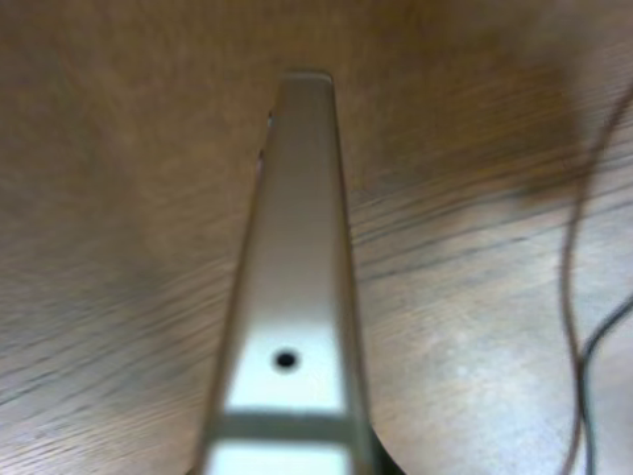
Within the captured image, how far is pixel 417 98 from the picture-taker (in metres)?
0.167

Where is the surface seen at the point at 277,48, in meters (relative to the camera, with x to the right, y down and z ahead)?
(-0.014, -0.067, 0.151)

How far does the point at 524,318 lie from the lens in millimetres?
208

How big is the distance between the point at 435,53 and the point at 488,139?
4.2cm

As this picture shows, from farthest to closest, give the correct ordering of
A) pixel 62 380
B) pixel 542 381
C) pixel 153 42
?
pixel 542 381 > pixel 62 380 > pixel 153 42

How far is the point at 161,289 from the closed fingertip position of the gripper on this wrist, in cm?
9.1

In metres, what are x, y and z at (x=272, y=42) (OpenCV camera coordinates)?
(-0.016, -0.068, 0.150)

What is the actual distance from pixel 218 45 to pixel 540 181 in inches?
5.72

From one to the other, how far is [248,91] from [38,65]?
0.068m

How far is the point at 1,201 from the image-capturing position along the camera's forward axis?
5.67 inches

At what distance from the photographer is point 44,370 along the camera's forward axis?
0.163 metres

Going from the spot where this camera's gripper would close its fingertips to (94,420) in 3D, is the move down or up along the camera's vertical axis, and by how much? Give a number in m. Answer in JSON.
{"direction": "down", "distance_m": 0.041}

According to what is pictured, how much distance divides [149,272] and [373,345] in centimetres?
10.1

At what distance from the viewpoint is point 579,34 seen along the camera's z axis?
175 mm

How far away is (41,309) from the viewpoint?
0.514ft

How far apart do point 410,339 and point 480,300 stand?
0.038 meters

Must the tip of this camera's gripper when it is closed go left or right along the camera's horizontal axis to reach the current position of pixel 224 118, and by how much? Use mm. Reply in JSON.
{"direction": "left", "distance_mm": 30}

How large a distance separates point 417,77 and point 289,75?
0.050 metres

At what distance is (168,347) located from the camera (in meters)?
0.172

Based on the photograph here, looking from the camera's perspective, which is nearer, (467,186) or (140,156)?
(140,156)

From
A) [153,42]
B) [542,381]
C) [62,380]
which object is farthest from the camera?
[542,381]

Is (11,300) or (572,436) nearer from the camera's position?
(11,300)

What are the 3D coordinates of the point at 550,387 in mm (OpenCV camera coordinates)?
(123, 79, 225)

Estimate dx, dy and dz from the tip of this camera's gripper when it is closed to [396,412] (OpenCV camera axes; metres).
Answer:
(0.041, 0.050, 0.111)

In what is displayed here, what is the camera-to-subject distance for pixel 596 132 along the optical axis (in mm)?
189

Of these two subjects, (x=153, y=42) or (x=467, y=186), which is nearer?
(x=153, y=42)

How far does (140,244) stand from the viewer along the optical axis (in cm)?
15.8
